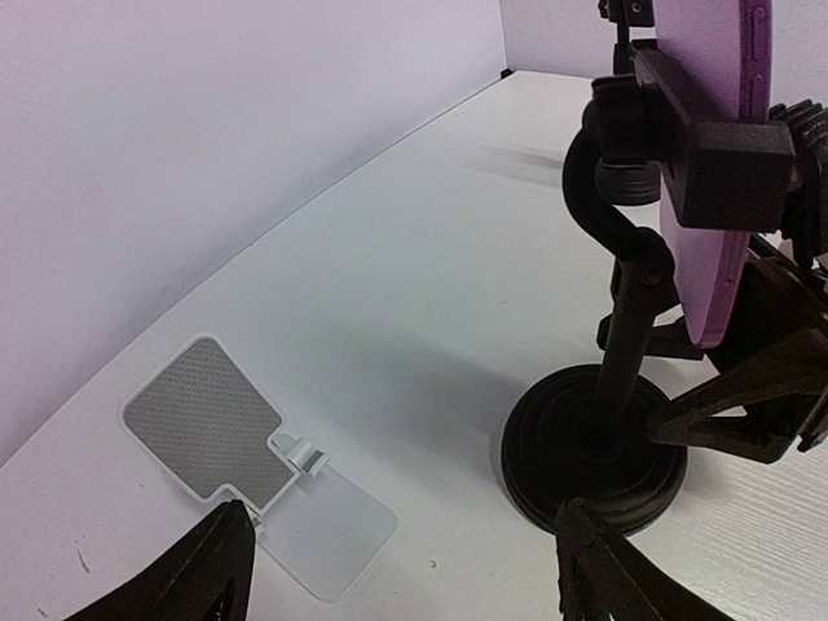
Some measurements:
- Do we move right or left to line up with the phone @ (717, 38)? Use a full sentence.
- To grasp the phone @ (717, 38), the jaws have to slide right.
- Compute the distance along the gripper's forward axis from the finger tips to the phone @ (717, 38). Use a full sentence.
- Along the tool axis, the phone @ (717, 38) sits beyond the tool tip by 27 mm.
